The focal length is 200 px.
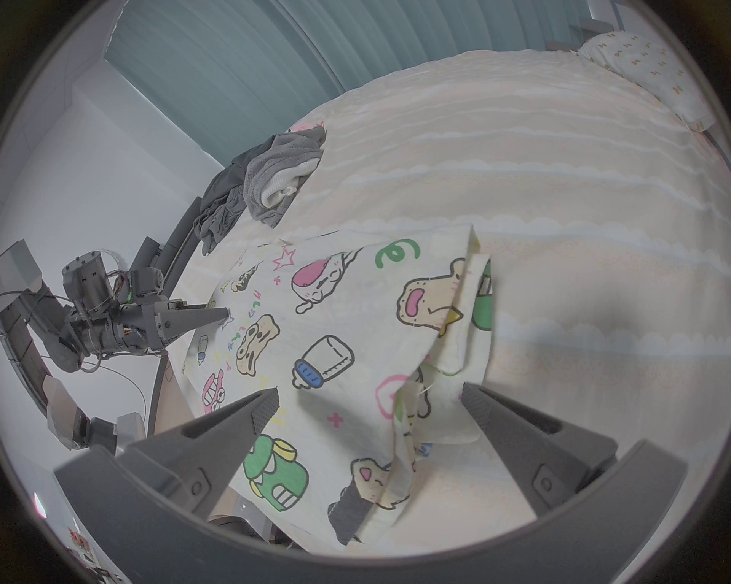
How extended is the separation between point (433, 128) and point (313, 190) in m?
0.203

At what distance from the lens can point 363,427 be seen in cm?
8.0

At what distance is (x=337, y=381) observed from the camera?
0.295ft

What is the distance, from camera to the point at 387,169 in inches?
8.35

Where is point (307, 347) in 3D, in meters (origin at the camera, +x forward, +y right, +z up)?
(0.102, -0.031, -0.030)

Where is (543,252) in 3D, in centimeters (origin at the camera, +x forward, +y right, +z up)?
(10.1, 11.8, 2.7)

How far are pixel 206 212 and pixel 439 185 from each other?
25.94 inches

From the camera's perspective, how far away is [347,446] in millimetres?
80

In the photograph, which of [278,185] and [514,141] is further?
[278,185]

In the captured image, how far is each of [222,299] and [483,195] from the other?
279 millimetres

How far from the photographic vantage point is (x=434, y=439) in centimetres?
8.3

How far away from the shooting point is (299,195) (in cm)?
31.2

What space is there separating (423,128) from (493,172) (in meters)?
0.160

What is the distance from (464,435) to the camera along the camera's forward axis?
80 mm

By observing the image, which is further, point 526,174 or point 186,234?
point 186,234

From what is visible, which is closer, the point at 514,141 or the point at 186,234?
the point at 514,141

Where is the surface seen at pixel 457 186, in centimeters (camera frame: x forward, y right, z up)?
(15.6, 8.3, 9.6)

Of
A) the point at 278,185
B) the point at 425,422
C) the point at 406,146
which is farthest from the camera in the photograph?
the point at 278,185

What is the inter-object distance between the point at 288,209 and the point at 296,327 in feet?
0.891

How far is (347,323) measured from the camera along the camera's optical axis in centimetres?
9.6

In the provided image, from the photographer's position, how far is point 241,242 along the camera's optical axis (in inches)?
14.44

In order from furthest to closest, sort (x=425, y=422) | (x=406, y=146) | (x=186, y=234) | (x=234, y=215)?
(x=186, y=234) → (x=234, y=215) → (x=406, y=146) → (x=425, y=422)

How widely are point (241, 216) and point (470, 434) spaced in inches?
24.31
